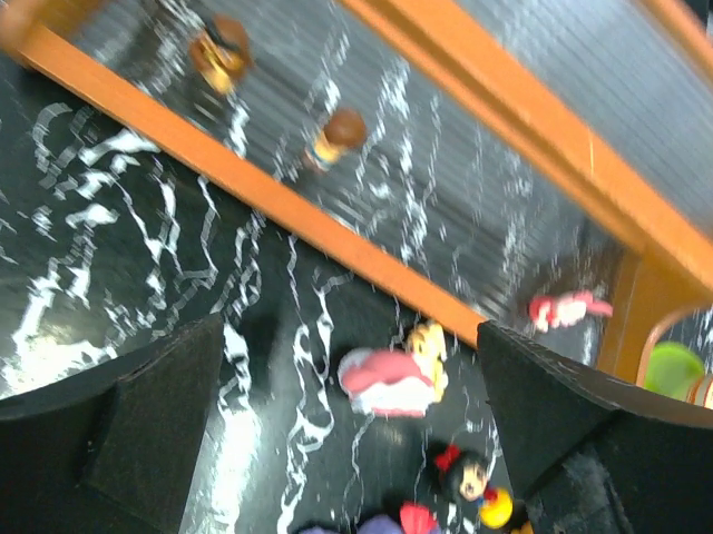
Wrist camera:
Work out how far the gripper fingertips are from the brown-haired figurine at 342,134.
The brown-haired figurine at 342,134 is located 0.130 metres from the end effector's fingertips.
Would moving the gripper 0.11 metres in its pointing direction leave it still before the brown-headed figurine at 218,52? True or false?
true
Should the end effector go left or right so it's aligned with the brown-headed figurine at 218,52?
In the photo, the brown-headed figurine at 218,52 is found to the left of the gripper.
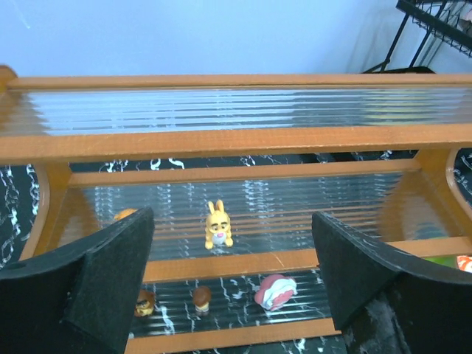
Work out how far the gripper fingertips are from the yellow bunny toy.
The yellow bunny toy is located 0.134 metres from the end effector's fingertips.
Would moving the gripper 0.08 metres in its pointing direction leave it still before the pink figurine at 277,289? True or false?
false
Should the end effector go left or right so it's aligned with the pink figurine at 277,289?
In the photo, the pink figurine at 277,289 is found to the right of the gripper.
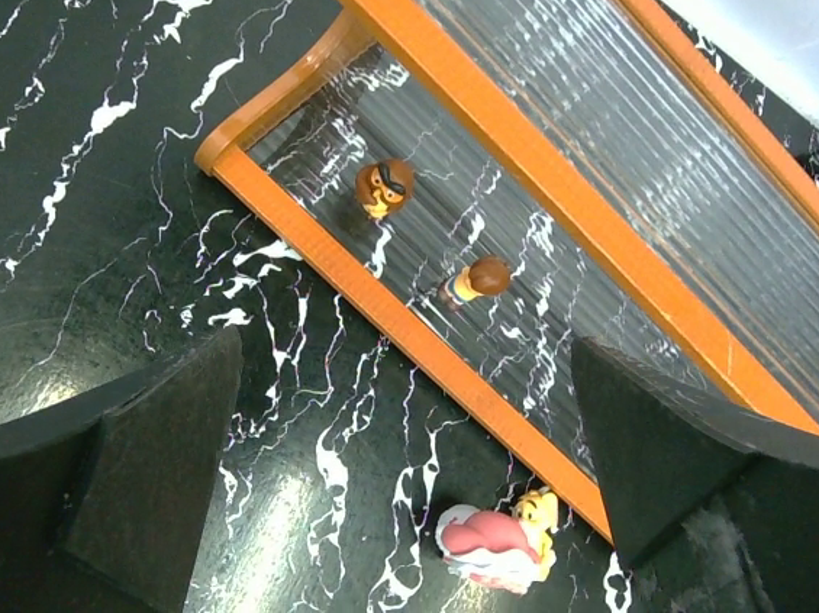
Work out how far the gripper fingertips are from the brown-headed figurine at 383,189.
The brown-headed figurine at 383,189 is located 0.180 metres from the end effector's fingertips.
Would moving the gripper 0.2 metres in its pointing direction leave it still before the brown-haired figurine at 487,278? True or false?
false
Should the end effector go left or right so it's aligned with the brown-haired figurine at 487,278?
In the photo, the brown-haired figurine at 487,278 is found to the right of the gripper.
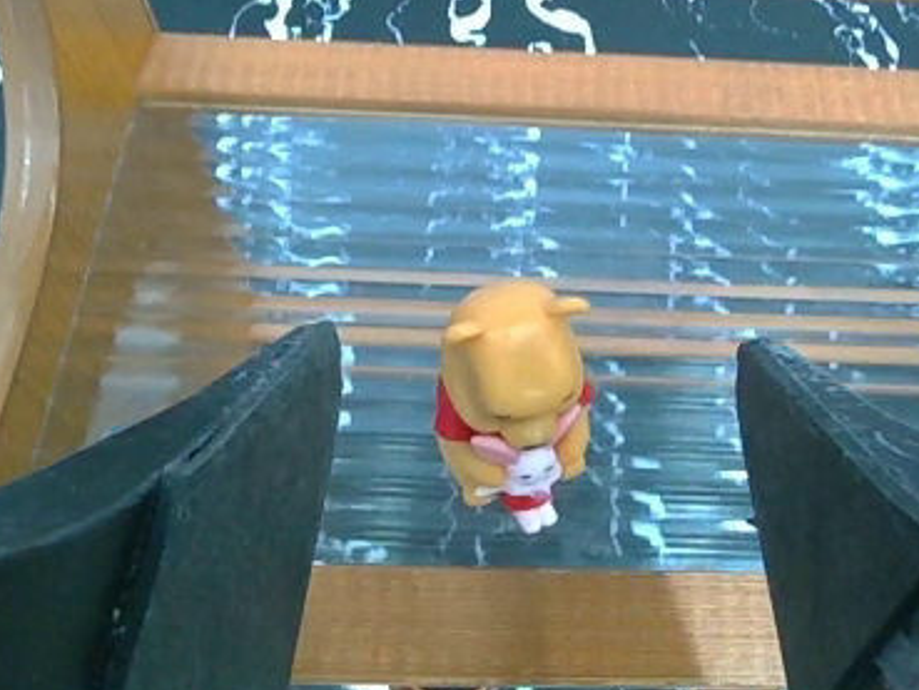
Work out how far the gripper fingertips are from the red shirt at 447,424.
The red shirt is located 0.029 metres from the end effector's fingertips.
